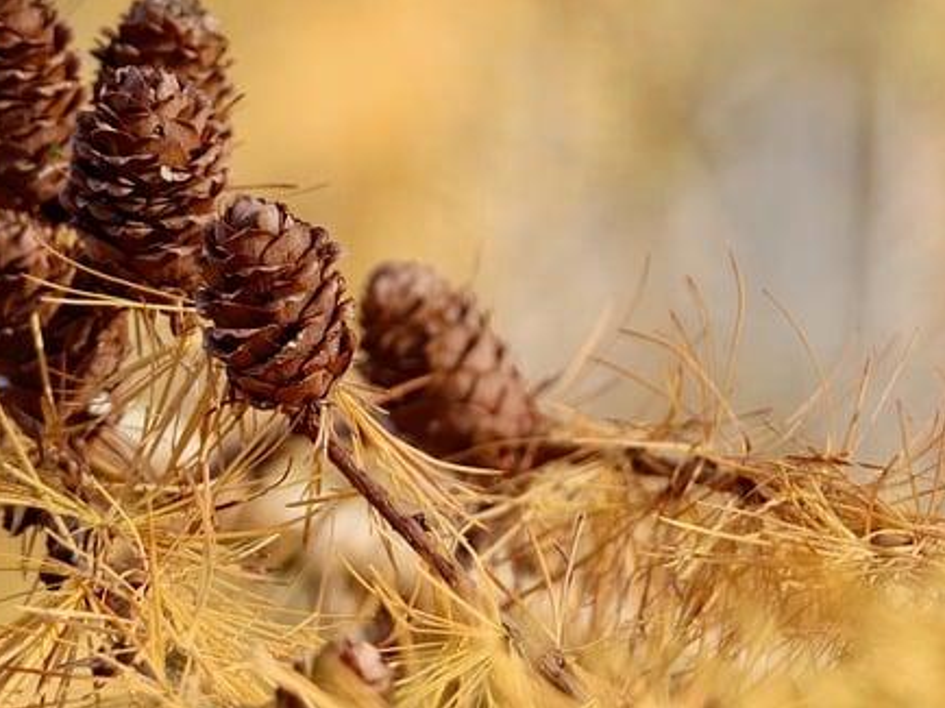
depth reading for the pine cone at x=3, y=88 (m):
0.38
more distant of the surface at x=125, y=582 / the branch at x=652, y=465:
branch at x=652, y=465
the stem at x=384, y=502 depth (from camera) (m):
0.34
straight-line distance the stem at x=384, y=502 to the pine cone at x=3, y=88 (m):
0.08
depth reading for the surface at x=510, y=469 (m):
0.41
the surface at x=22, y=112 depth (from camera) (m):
0.38
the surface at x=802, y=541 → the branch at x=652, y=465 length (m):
0.05
